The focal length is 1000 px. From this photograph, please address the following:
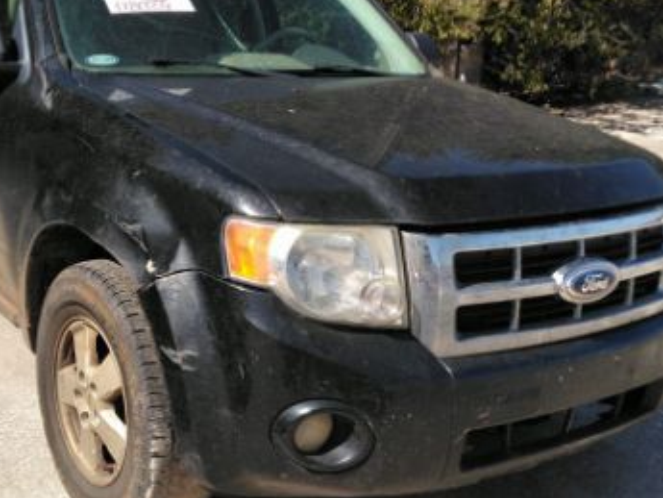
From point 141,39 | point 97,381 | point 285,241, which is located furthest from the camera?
point 141,39

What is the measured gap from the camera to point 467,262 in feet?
8.22

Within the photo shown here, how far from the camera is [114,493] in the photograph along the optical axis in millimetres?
2821

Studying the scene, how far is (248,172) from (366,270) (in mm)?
383

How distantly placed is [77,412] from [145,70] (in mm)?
1134

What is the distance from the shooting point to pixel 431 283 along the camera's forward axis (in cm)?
244

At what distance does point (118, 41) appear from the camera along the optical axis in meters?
3.36

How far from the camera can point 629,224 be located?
9.26 feet

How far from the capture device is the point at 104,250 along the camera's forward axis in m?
2.95

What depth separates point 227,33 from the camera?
364 cm

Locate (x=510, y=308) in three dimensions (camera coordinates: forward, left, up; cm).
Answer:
(258, -45, -15)

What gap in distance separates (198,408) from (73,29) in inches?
60.0

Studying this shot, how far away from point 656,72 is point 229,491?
14752 mm

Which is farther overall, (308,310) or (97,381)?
(97,381)

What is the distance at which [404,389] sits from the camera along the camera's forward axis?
7.89 feet

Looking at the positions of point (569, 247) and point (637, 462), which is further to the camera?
point (637, 462)

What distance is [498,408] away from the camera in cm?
251

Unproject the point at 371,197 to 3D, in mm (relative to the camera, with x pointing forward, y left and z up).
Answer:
(2480, -97, 127)

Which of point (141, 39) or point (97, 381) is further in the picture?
point (141, 39)

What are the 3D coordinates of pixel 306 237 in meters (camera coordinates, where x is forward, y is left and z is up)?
(2.40, 0.06, 0.03)

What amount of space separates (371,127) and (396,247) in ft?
1.95

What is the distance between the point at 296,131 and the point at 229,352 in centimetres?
71

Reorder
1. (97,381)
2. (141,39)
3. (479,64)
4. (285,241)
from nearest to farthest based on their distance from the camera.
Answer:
1. (285,241)
2. (97,381)
3. (141,39)
4. (479,64)
